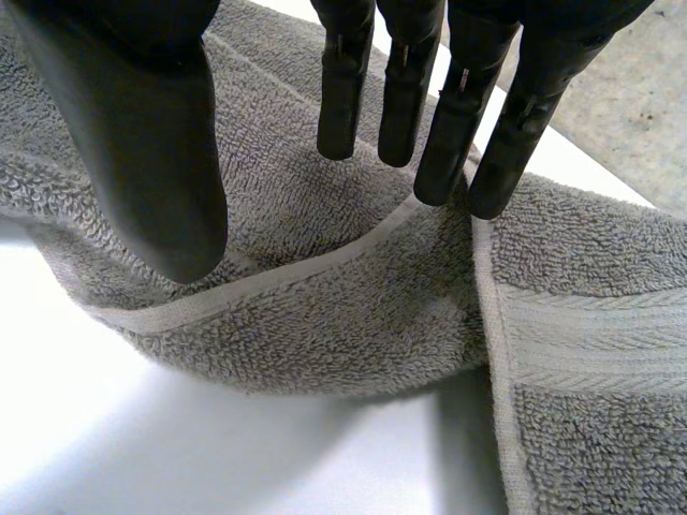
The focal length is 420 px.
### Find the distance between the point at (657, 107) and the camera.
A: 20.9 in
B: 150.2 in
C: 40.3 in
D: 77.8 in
A: 20.9 in

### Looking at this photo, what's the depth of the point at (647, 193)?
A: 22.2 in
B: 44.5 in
A: 22.2 in

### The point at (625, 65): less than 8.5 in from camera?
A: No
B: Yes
A: No

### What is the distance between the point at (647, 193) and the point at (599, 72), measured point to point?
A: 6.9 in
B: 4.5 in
A: 6.9 in

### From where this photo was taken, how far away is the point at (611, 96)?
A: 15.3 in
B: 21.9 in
B: 21.9 in

